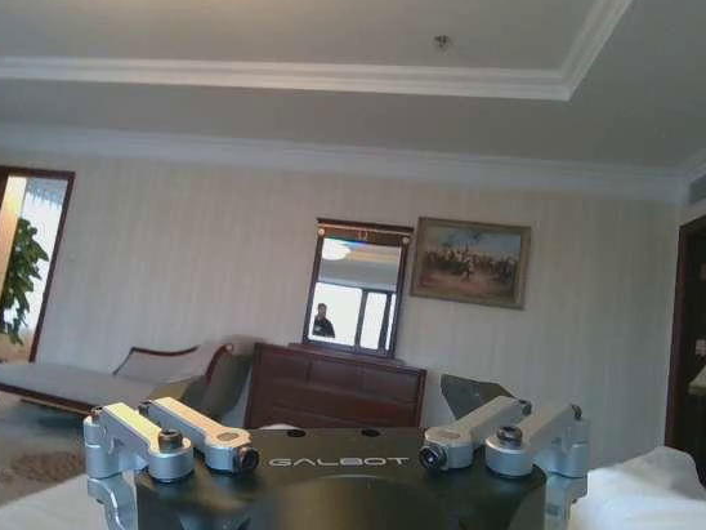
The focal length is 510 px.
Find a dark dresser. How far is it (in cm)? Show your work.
Location: (333, 392)
Opposite edges: (250, 385), (422, 388)
Span in the image = √((422 - 250)² + (388 - 385)²) = 172 px
True span ≈ 113.2 cm
Depth = focal length × true span / span in the image = 510 × 113.2 / 172 = 335.7 cm
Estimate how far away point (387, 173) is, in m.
3.905
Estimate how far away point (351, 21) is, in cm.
259.3
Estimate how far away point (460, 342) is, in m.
3.613
